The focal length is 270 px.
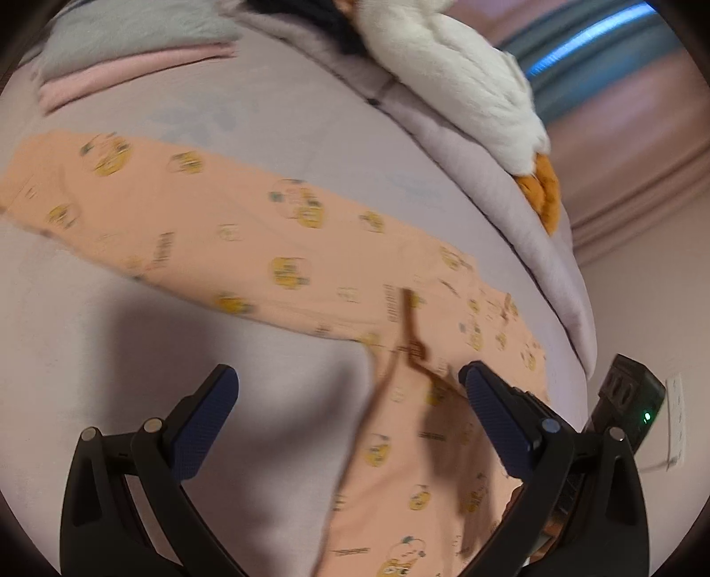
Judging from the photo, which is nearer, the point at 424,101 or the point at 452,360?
the point at 452,360

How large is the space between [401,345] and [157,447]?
178 millimetres

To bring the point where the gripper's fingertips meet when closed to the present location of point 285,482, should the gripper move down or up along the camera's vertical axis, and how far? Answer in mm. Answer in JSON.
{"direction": "down", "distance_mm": 74}

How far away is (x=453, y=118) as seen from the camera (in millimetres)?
357

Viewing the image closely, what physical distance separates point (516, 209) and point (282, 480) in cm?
52.7

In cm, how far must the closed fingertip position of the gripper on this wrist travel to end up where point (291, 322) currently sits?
5.6

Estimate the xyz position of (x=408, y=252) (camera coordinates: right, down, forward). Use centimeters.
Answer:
(5.1, -3.8, 25.9)

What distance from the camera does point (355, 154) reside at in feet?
0.930

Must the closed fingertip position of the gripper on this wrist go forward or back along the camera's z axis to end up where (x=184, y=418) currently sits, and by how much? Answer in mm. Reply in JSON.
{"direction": "back", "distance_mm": 64}

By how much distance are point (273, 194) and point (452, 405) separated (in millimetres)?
230

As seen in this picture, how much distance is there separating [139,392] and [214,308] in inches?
2.60

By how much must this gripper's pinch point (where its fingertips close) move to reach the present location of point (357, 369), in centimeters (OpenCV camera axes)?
(0.2, 2.0, 5.3)

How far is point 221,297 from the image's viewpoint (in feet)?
0.472

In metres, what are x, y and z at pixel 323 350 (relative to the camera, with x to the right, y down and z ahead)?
(-0.021, 0.038, 0.174)

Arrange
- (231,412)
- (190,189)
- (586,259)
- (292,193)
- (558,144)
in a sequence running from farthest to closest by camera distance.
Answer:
(586,259), (558,144), (292,193), (190,189), (231,412)

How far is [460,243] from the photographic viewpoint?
0.347 meters

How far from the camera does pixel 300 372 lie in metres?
0.158

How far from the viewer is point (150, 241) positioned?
127 millimetres

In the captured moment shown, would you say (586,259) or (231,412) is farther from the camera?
(586,259)

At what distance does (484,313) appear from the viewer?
29.8 centimetres

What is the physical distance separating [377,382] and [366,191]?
0.186 meters

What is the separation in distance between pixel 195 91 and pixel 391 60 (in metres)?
0.273

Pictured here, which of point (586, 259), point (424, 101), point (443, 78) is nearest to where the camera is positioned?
point (443, 78)

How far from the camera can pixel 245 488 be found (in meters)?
0.109

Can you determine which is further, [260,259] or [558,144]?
[558,144]

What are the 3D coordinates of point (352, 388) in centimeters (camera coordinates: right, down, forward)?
(-0.2, 6.5, 17.5)

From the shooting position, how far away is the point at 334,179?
0.245 metres
